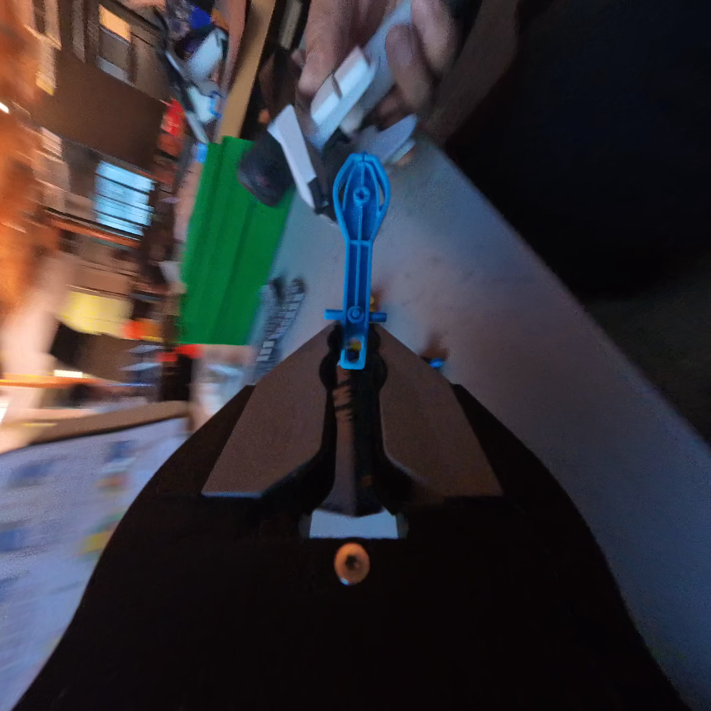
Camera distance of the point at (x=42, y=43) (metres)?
about 4.112 metres
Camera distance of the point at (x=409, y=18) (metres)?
about 0.164 metres
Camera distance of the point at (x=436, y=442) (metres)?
about 0.076 metres
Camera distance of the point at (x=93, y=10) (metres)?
about 3.808 metres
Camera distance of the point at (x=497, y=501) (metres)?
about 0.063 metres
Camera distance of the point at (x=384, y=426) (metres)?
about 0.080 metres
